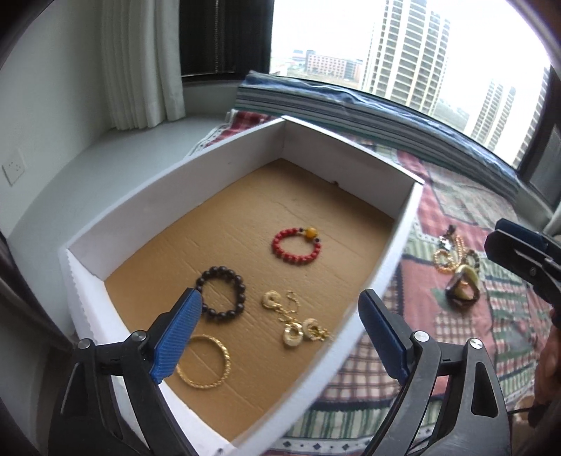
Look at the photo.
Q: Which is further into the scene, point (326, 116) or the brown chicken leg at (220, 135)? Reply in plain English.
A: I can't answer that: there isn't a brown chicken leg in the photo.
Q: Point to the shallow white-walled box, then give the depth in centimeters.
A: (403, 225), 23.8 centimetres
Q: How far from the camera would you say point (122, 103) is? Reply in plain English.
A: About 54.8 centimetres.
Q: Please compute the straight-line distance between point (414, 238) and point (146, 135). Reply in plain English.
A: That's roughly 83.2 centimetres.
